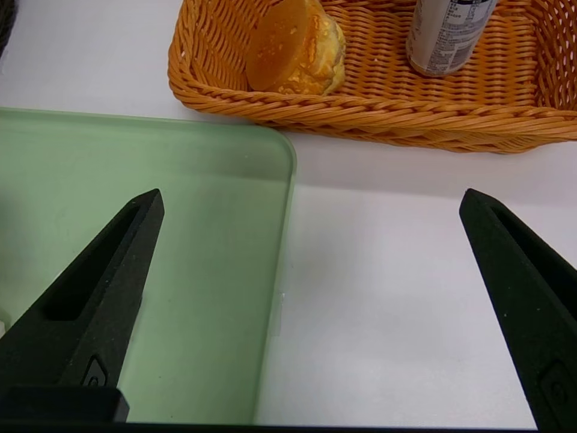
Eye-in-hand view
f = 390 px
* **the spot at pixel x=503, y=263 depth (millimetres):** 104
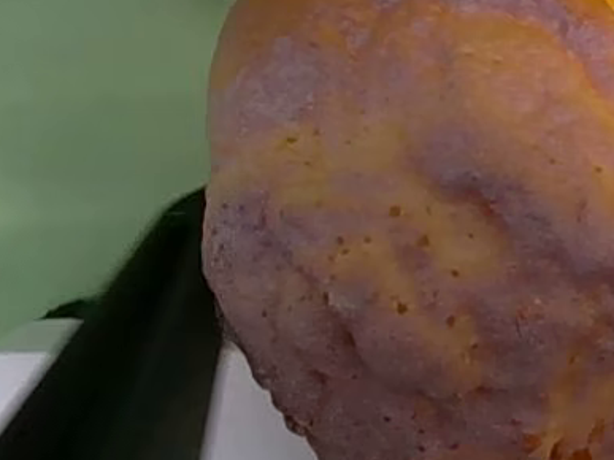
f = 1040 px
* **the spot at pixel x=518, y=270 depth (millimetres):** 92
